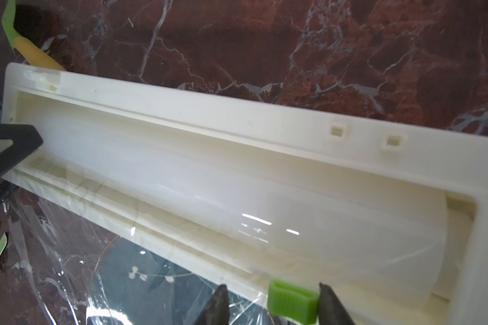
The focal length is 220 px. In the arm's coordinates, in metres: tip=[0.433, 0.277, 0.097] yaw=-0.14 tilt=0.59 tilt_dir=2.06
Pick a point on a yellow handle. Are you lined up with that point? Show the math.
Yellow handle: pixel (38, 59)
Going straight down, the gripper lands at: (272, 294)
Error right in the image ~ -0.306 m
Error up in the image ~ 0.165 m
Image right, in the arm's axes = (cos(yaw), sin(yaw)) = (cos(-0.14), sin(-0.14)) = (0.990, -0.140)
Image up, in the arm's axes = (-sin(yaw), cos(yaw)) = (0.140, 0.990)
Move = error right * image right + error up * image up = -0.306 * (0.990, -0.140) + 0.165 * (0.140, 0.990) = (-0.280, 0.206) m
New position = tip + move = (0.433, 0.277) + (-0.280, 0.206) = (0.153, 0.483) m
Distance to move = sqrt((-0.280)**2 + 0.206**2) = 0.348 m
Lined up (within 0.02 m)? 0.348 >= 0.02, so no
